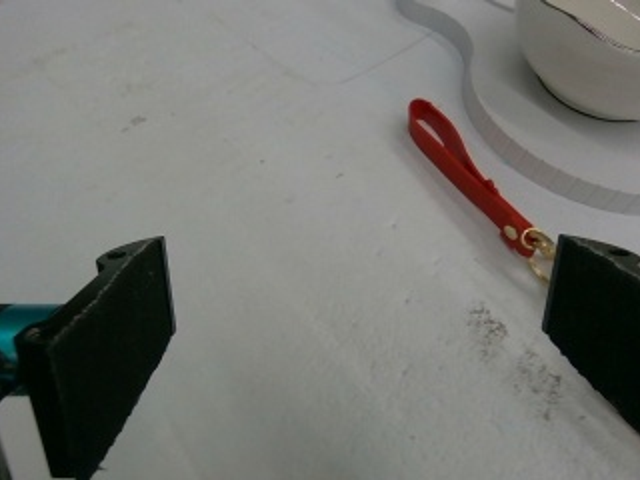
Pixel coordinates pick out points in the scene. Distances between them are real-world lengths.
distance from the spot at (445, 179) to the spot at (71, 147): 8.3 in.
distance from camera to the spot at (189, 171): 9.2 in.
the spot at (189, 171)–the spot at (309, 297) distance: 3.9 in.
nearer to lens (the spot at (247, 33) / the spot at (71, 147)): The spot at (71, 147).
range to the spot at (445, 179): 9.5 in.
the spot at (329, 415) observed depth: 6.7 in.
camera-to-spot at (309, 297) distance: 7.8 in.
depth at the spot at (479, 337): 7.5 in.
